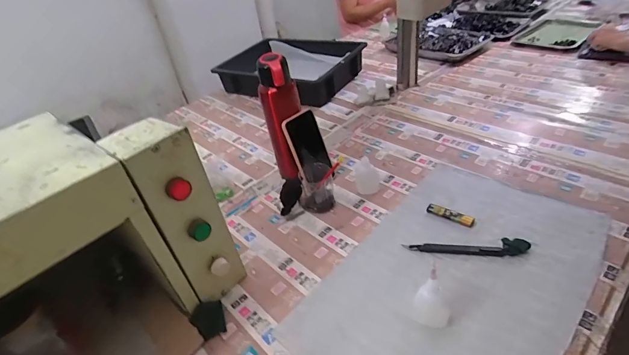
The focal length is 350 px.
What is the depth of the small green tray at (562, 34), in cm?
128.1
